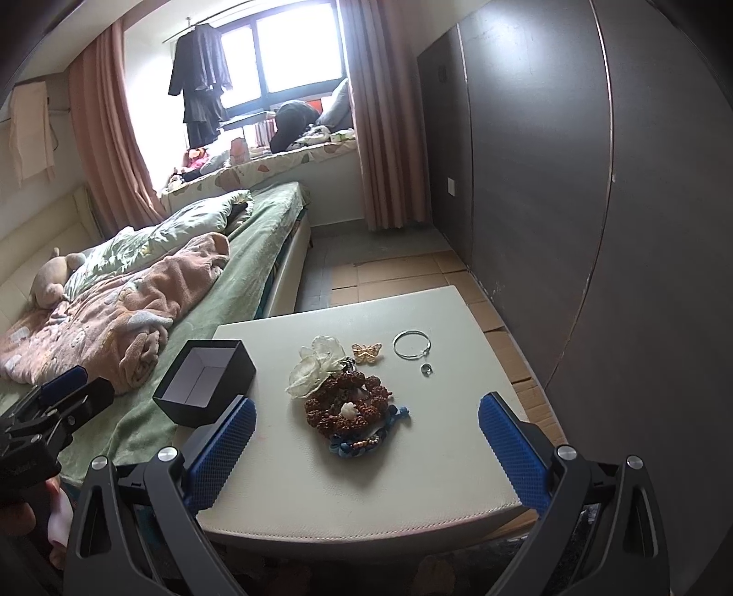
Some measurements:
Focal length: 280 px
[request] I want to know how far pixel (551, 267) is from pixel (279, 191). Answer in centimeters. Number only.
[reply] 136.0
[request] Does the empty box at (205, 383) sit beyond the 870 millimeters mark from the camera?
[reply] no
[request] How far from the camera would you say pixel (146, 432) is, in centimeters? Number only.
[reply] 29.8
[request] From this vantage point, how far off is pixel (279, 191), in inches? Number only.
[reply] 55.3
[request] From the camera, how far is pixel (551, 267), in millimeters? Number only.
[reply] 649
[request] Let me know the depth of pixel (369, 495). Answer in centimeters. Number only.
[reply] 23.0
